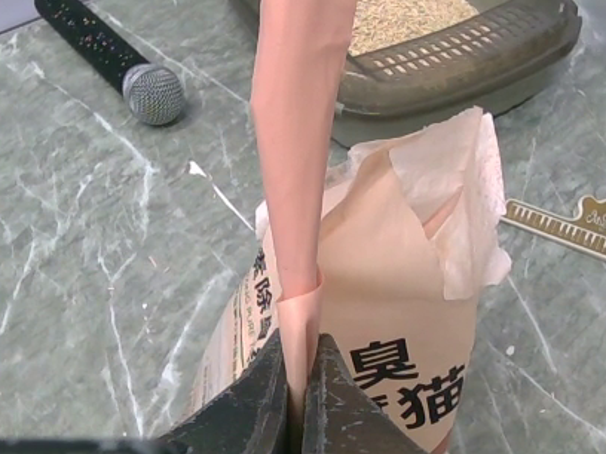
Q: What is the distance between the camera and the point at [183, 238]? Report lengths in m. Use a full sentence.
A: The range from the camera to the point at [183, 238] is 0.466m.
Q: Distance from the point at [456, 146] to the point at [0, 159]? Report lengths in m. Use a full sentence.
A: The 3D distance between the point at [0, 159] and the point at [456, 146] comes to 0.439m.
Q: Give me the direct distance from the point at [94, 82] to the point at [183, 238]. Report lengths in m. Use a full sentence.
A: The actual distance between the point at [94, 82] and the point at [183, 238] is close to 0.220m.
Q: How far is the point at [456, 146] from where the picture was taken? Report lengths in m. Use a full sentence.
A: The range from the camera to the point at [456, 146] is 0.237m.
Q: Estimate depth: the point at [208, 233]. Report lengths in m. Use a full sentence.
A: In this image, the depth of the point at [208, 233] is roughly 0.468m.
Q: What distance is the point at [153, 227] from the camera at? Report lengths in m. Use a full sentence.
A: The point at [153, 227] lies at roughly 0.473m from the camera.
